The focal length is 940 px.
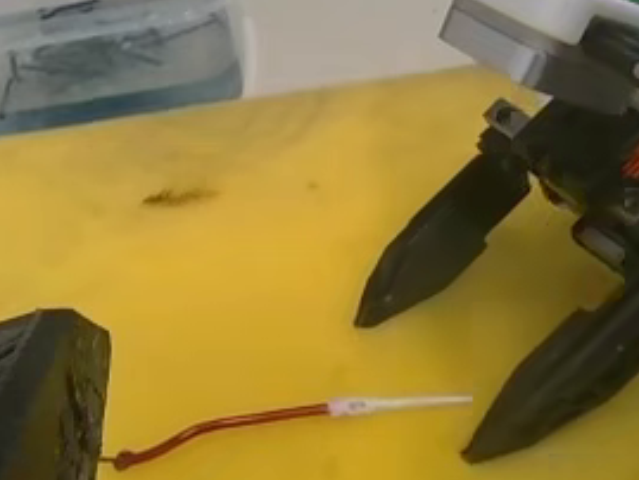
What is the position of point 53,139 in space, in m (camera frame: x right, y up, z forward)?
(-0.122, 0.046, 0.430)

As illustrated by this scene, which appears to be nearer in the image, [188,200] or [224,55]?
[188,200]

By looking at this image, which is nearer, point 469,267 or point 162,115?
point 469,267

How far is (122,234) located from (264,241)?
0.058m

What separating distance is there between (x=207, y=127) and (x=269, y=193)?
6.9 centimetres

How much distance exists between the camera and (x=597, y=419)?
0.818 ft

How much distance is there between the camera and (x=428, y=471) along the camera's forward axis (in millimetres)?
245

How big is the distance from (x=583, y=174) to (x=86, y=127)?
25.5 centimetres

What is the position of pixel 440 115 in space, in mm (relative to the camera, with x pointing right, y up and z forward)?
(50, 51, 391)

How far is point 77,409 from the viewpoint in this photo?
0.289 ft

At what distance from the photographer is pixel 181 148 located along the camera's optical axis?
40.3 centimetres

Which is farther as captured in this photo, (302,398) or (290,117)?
(290,117)

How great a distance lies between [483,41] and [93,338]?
151 millimetres

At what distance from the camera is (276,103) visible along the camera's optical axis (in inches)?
16.65

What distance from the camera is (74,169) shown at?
15.79 inches

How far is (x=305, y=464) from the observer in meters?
0.253

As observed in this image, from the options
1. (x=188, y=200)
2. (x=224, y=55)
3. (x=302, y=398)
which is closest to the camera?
(x=302, y=398)

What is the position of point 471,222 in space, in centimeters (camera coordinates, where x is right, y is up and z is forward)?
(4.9, 0.5, 30.6)

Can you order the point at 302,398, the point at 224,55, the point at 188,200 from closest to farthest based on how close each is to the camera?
the point at 302,398 < the point at 188,200 < the point at 224,55

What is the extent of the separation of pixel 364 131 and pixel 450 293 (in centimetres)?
11.3

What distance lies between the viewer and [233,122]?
0.414 m

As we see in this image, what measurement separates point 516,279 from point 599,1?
4.37 inches

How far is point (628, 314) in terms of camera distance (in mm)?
246
